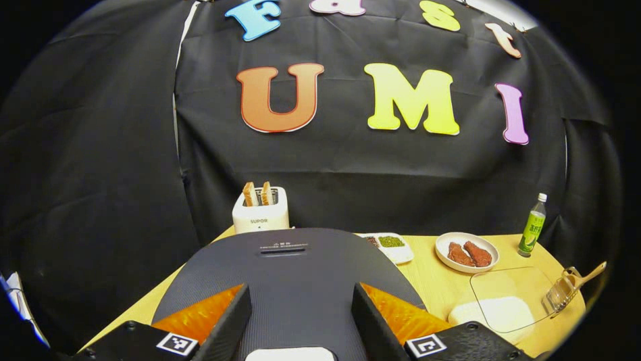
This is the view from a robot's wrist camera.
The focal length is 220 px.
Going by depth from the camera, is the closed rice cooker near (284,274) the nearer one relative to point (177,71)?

yep

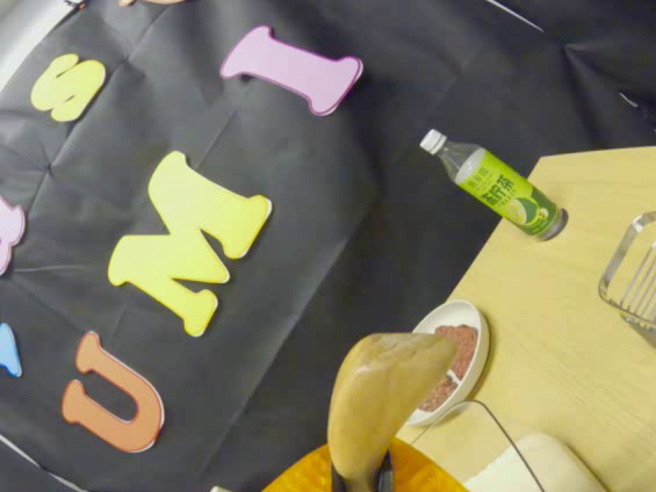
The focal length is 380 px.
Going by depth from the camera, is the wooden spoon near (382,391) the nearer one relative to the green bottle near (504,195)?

yep

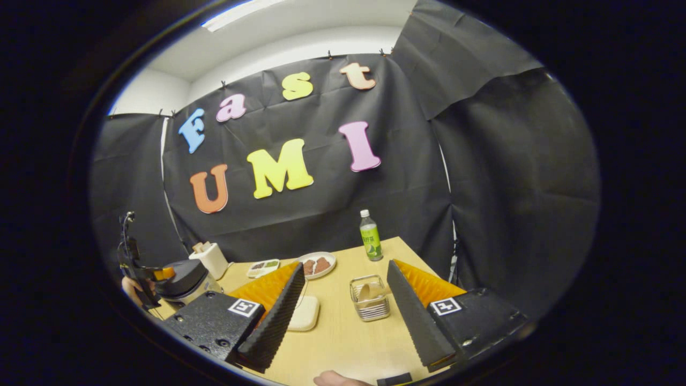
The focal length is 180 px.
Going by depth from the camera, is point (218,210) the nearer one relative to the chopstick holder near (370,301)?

nope

